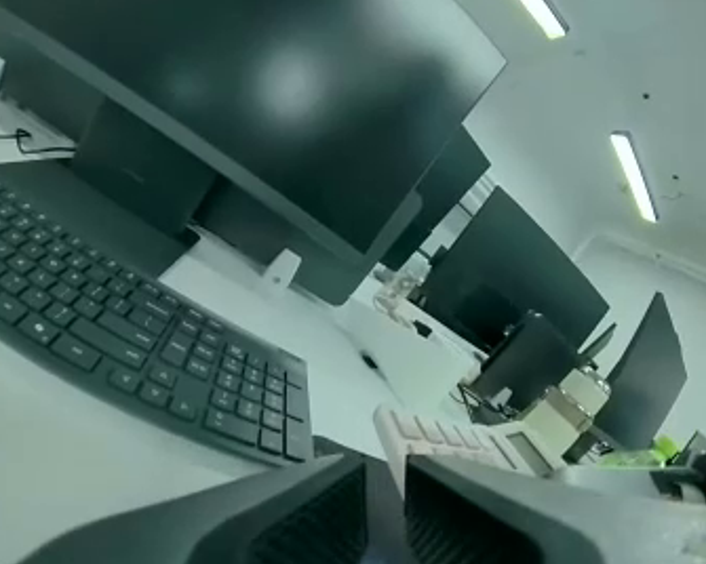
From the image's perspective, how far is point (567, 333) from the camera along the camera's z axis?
33.99 inches

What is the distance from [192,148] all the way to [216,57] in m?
0.087

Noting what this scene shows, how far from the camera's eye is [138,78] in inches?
9.30

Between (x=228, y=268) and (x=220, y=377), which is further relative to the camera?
(x=228, y=268)

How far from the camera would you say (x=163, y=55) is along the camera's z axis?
9.31 inches

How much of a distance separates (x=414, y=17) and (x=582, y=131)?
3.456 m

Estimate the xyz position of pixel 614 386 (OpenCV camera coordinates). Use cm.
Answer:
(49.9, 19.8, 47.8)

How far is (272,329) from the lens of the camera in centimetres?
36.8

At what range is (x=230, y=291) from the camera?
0.377 metres

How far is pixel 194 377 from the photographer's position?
0.201 m

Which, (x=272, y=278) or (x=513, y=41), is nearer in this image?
(x=272, y=278)

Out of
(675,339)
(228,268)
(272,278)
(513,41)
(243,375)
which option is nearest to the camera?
(243,375)

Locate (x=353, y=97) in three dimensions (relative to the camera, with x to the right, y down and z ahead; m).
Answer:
(-0.002, -0.183, 0.293)

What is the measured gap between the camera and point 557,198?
333.8 centimetres

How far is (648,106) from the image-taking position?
1859 millimetres

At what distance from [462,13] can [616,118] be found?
126.37 inches

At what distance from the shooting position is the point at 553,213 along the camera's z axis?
3385 mm

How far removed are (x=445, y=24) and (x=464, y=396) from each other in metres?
0.639

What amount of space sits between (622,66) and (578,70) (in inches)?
16.05

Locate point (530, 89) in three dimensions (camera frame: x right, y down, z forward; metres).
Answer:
(1.729, -1.962, 2.646)

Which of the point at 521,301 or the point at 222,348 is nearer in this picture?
the point at 222,348

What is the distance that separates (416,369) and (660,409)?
2.725 ft

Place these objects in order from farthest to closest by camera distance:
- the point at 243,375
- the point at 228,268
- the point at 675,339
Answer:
the point at 675,339 > the point at 228,268 > the point at 243,375
